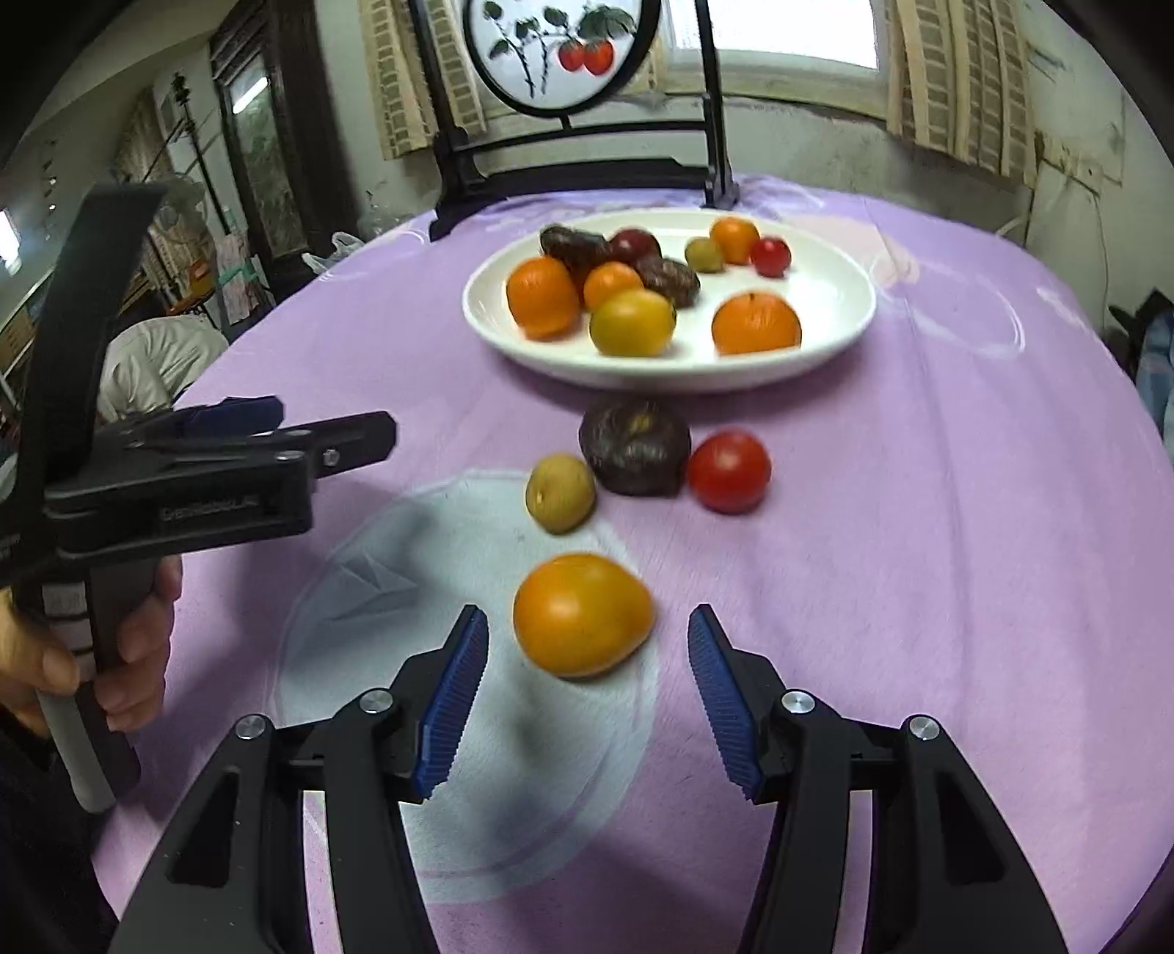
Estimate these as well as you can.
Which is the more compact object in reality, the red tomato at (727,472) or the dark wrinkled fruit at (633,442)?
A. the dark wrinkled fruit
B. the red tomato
B. the red tomato
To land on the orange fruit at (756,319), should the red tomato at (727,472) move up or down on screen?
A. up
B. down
A. up
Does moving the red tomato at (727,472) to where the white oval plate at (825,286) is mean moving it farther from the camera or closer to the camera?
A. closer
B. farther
B. farther
